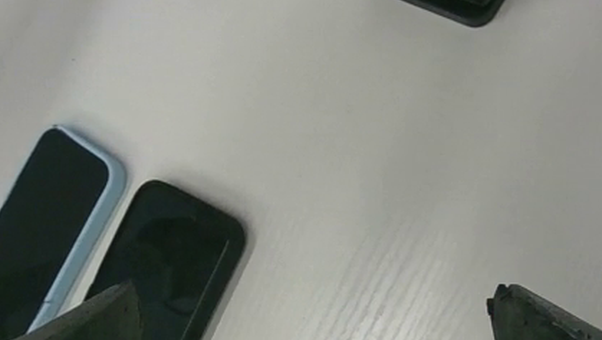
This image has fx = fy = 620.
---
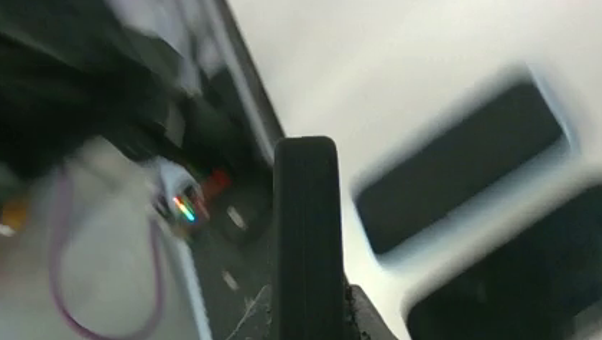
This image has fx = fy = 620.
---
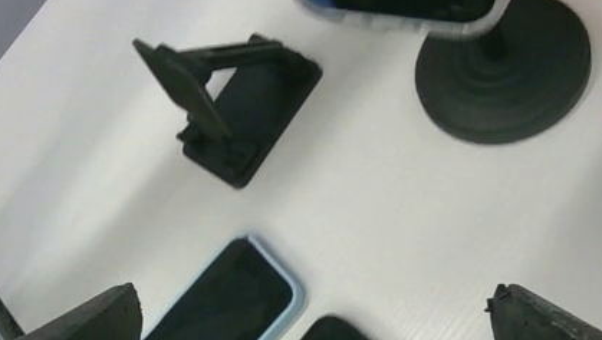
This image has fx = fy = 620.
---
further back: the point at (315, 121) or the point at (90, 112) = the point at (90, 112)
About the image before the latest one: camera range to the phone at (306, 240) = 0.110 meters
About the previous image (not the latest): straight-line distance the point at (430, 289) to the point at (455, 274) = 0.018 meters
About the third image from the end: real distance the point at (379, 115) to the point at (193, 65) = 0.123 meters
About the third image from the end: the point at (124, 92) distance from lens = 0.387 meters
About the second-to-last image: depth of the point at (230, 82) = 0.611 meters
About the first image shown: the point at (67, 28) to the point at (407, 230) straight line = 0.279 meters
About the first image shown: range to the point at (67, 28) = 0.428 meters
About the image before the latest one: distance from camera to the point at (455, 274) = 0.377 meters
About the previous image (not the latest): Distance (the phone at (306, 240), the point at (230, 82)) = 0.514 meters
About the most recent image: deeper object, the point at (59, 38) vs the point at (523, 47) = the point at (59, 38)
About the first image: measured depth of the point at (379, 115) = 0.304 meters
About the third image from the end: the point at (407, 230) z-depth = 0.281 meters
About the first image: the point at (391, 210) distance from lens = 0.287 meters
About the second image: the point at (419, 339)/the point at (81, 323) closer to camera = the point at (419, 339)
